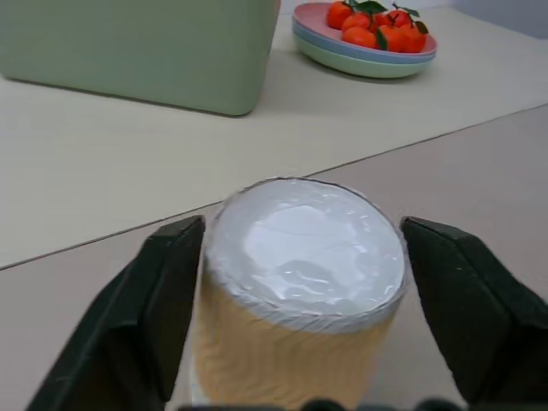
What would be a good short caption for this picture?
Gripper around a tan cylinder
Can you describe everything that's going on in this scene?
Two dark gripper fingers sit on either side of a tan cylindrical object with a shiny whitish top, on a pale surface. Behind it are the lower part of a muted green container and a stack of pastel dishes holding red, tomato-like items with green leaves. A thin dark seam runs diagonally across the surface.
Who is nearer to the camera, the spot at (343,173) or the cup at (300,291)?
the cup at (300,291)
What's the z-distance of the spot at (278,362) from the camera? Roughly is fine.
80 mm
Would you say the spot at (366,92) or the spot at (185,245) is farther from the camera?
the spot at (366,92)
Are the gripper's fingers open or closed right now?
Spread open, around an object
